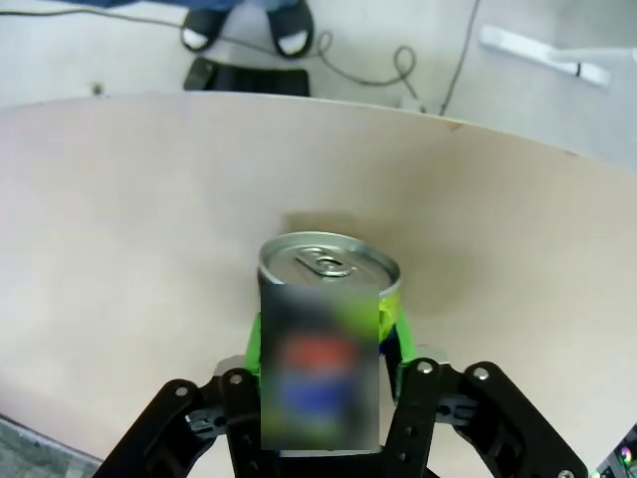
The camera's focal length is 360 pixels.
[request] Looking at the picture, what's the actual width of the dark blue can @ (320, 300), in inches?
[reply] 1.4 in
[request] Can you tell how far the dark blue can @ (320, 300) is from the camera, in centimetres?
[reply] 10.7 cm
